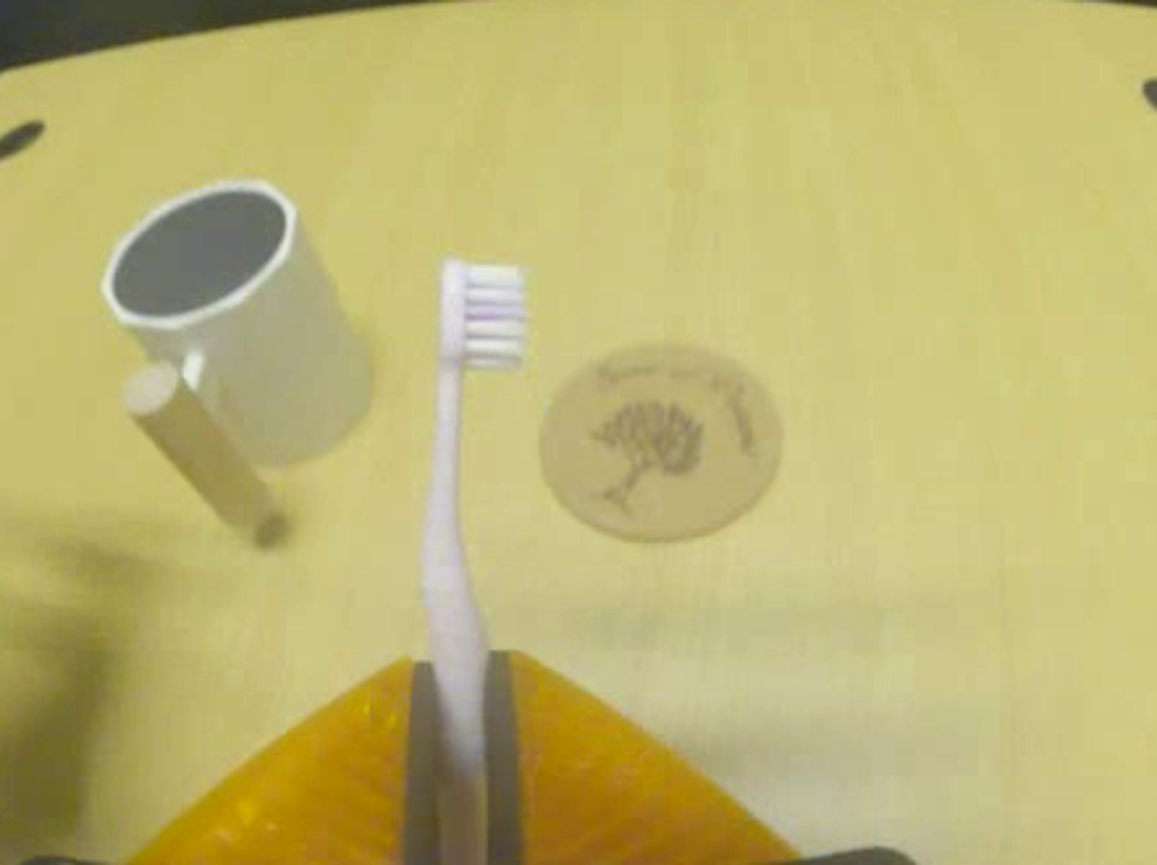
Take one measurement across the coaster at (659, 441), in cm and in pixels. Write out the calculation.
Real size ≈ 9.9 cm
Opposite edges: (541, 444), (783, 444)
Size in pixels = 783 − 541 = 242 px
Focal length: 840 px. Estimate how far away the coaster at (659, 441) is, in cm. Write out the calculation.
Depth = focal length × real size ÷ size in pixels = 840 × 9.9 ÷ 242 = 34.4 cm
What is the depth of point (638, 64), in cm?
54.1
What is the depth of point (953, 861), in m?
0.179
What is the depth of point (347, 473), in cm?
35.0
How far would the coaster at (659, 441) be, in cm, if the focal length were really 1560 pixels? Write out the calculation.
Depth = focal length × real size ÷ size in pixels = 1560 × 9.9 ÷ 242 = 63.8 cm
